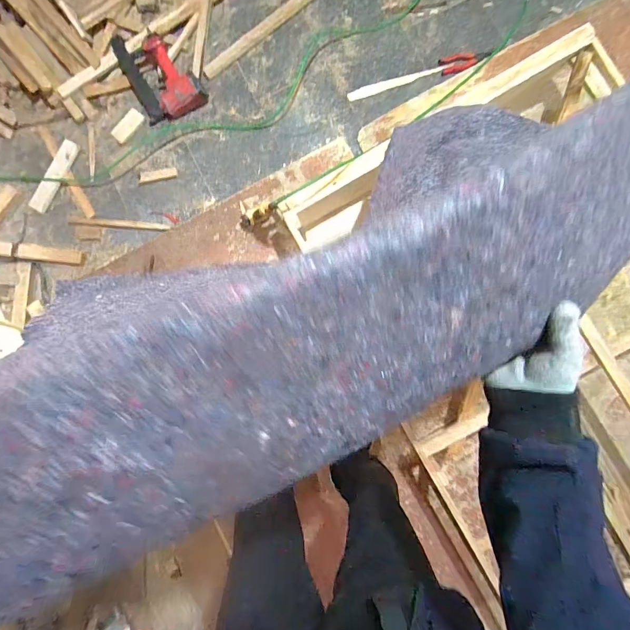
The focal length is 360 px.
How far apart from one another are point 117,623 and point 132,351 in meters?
1.530

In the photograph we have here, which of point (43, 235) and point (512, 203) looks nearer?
point (512, 203)

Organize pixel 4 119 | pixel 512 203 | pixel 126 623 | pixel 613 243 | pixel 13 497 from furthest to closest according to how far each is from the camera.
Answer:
pixel 4 119
pixel 126 623
pixel 613 243
pixel 512 203
pixel 13 497

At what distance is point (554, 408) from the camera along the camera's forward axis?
327 mm

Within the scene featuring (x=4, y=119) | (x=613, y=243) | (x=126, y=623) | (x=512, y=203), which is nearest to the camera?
(x=512, y=203)

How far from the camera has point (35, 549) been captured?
0.245 meters

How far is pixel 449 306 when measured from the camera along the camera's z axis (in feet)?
0.912

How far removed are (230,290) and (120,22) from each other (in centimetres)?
175.9

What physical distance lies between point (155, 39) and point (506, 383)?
5.398ft

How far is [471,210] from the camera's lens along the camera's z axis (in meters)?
0.267

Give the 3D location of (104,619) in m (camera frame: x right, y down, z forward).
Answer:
(-0.728, 1.053, 1.230)

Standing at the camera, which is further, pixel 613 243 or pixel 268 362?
pixel 613 243

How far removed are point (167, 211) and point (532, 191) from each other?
1.316 metres

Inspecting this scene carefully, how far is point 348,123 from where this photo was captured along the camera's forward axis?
4.470ft

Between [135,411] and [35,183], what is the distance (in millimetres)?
1633

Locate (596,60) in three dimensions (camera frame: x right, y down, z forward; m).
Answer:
(0.895, -0.808, 1.127)

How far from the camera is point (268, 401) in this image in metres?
0.259

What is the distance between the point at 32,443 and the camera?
231 millimetres

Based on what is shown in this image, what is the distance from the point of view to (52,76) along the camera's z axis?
1.367 meters

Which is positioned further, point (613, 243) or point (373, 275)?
point (613, 243)

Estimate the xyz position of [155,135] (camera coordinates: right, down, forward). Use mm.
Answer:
(-620, -697, 1384)

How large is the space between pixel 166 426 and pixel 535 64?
1565 mm

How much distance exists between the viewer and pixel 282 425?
264 millimetres
